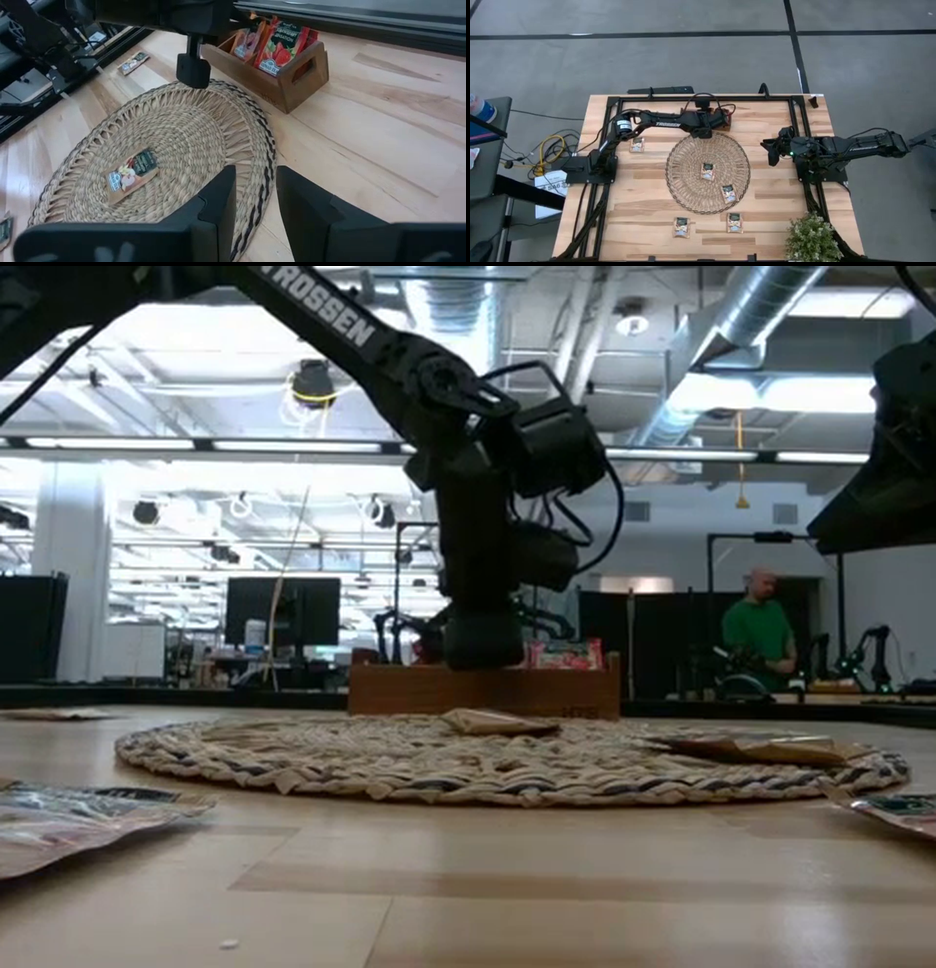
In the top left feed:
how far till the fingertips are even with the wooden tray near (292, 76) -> 7.3in
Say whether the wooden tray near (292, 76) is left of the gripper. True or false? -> false
